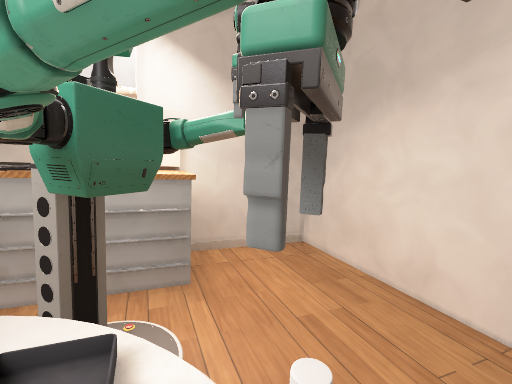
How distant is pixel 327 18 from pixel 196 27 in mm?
3220

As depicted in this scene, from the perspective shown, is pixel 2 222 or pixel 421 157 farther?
pixel 421 157

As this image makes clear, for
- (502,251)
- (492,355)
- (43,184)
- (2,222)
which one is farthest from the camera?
(2,222)

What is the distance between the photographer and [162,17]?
21.7 centimetres

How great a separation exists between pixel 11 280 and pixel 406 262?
2.83 metres

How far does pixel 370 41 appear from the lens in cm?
253.7

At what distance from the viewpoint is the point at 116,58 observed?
2051 millimetres

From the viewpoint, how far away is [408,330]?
171.6cm

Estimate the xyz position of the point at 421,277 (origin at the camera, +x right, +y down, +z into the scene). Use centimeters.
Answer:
(125.8, 65.0, 208.7)

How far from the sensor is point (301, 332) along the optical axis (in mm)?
1657

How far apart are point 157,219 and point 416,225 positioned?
1.99 m

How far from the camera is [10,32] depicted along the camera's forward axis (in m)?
0.23

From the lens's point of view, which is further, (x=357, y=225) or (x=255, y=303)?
(x=357, y=225)

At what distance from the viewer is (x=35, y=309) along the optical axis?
1802 mm

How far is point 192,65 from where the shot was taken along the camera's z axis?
2.87m

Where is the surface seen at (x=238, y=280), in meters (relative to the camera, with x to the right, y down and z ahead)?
(-0.150, 0.759, 2.354)

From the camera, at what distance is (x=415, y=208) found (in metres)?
2.13

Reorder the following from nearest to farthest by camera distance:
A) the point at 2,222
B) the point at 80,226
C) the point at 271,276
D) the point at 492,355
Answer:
the point at 80,226, the point at 492,355, the point at 2,222, the point at 271,276

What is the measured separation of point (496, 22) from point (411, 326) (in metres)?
1.93

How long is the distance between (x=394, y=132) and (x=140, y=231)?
219.3 centimetres

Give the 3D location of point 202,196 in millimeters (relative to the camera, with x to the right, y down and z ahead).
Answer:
(-598, 50, 3066)

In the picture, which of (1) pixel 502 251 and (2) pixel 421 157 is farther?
(2) pixel 421 157

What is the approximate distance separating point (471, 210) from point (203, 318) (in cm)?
185.9
